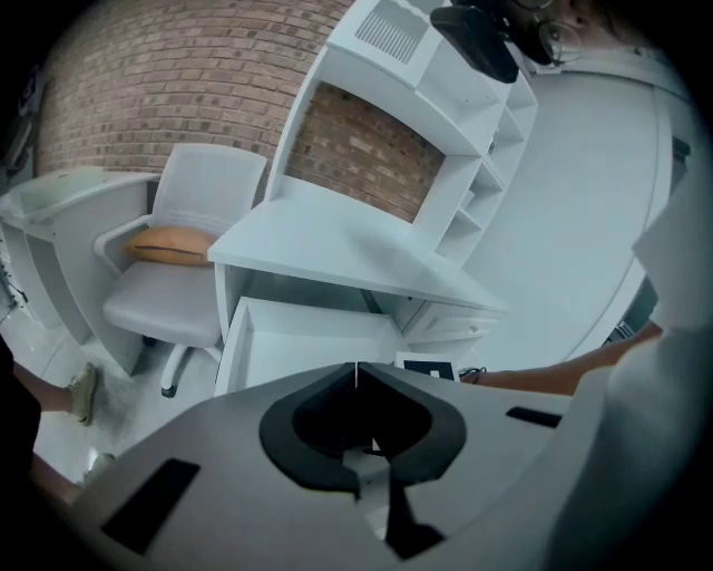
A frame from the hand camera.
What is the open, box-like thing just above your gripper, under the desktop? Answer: An open white drawer
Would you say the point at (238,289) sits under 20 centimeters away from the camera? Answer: No.
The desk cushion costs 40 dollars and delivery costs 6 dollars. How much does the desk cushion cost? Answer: The desk cushion costs 40 dollars.
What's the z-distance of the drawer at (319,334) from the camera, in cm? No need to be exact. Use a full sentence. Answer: Looking through the camera, the drawer at (319,334) is about 37 centimeters away.
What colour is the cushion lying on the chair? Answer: The cushion is orange-brown.
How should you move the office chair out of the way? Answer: Push it gently by its backrest or armrest so that it rolls on its casters without tipping.
